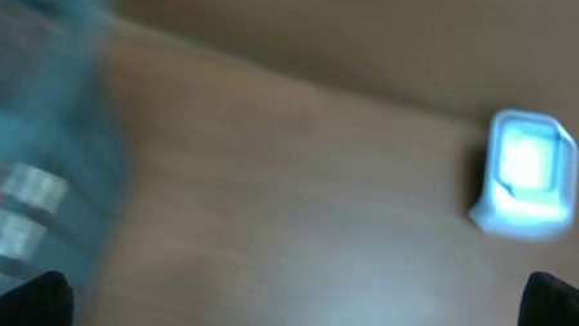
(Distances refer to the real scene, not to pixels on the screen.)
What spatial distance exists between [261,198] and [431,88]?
27.4 centimetres

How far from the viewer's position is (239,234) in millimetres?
510

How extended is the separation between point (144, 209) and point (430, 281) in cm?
35.3

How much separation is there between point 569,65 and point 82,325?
610mm

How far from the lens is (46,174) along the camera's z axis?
30.5cm

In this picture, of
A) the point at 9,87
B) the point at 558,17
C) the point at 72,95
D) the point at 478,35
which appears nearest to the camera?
the point at 72,95

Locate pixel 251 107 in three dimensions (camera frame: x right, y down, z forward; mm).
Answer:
(-53, -77, 580)

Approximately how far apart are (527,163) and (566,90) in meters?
0.105

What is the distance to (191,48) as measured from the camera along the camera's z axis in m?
0.612

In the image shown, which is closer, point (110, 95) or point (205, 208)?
point (205, 208)

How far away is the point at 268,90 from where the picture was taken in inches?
23.32

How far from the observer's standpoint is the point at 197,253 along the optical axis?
49.8 cm

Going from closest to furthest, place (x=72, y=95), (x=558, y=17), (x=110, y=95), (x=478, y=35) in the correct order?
(x=72, y=95) → (x=558, y=17) → (x=478, y=35) → (x=110, y=95)

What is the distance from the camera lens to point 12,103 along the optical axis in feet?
1.644

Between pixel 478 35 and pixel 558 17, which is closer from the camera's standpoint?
pixel 558 17

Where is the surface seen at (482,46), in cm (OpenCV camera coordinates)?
(22.2, -13.5, 47.8)

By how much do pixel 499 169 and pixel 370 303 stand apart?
21.5 centimetres

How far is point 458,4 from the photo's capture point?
43.7 centimetres

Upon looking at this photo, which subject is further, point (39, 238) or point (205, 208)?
point (205, 208)

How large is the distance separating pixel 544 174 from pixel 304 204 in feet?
0.932

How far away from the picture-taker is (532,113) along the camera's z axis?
552mm

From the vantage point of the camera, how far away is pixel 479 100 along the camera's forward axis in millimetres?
561

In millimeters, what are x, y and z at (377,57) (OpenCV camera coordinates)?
(114, -138, 546)
